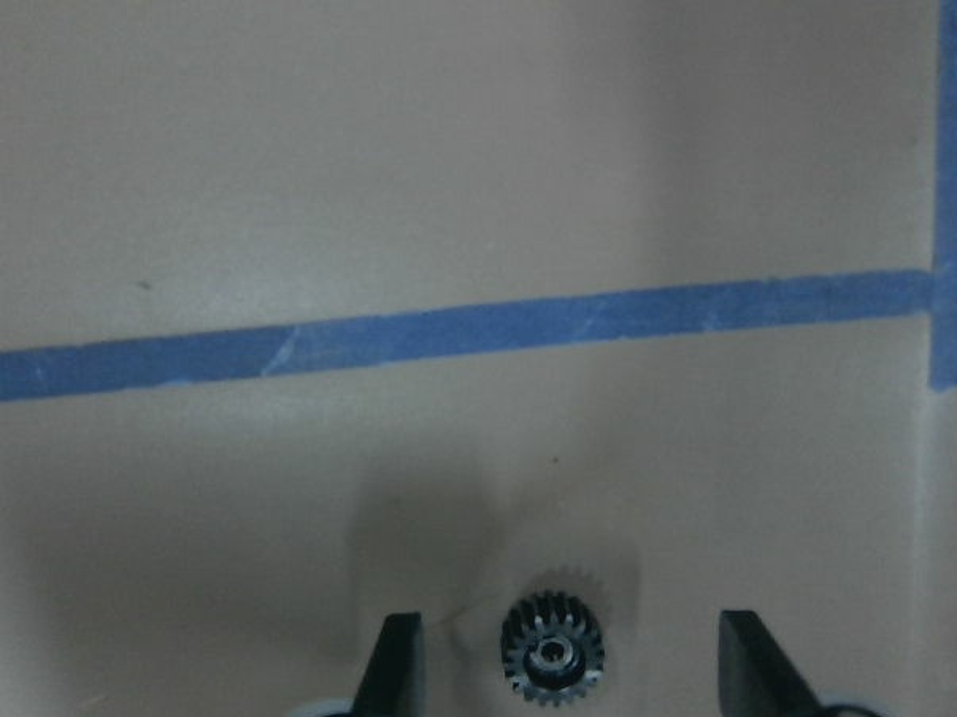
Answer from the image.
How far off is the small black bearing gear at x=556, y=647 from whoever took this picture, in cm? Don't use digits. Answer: Sixteen centimetres
